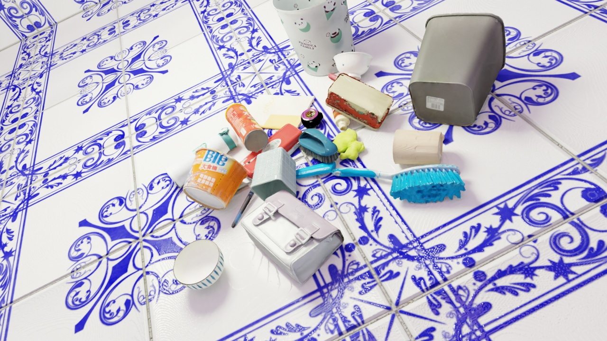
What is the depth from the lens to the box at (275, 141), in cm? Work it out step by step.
Edges: (246, 173), (301, 130)
True size parallel to the image plane ≈ 19.3 cm
Apparent size = √((301 - 246)² + (173 - 130)²) = 70 px
Focal length ≈ 440 px
Depth = focal length · true size / apparent size = 440 · 19.3 / 70 = 121.3 cm
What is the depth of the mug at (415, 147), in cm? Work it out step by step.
Edges: (392, 147), (442, 147)
True size parallel to the image plane ≈ 12.0 cm
Apparent size = 442 - 392 = 50 px
Depth = focal length · true size / apparent size = 440 · 12.0 / 50 = 105.6 cm
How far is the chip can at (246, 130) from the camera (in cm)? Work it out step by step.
Edges: (228, 106), (262, 149)
True size parallel to the image plane ≈ 15.8 cm
Apparent size = √((262 - 228)² + (149 - 106)²) = 55 px
Depth = focal length · true size / apparent size = 440 · 15.8 / 55 = 126.4 cm
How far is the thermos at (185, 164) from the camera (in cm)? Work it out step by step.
Edges: (172, 180), (234, 134)
True size parallel to the image plane ≈ 22.7 cm
Apparent size = √((234 - 172)² + (180 - 134)²) = 77 px
Depth = focal length · true size / apparent size = 440 · 22.7 / 77 = 129.7 cm
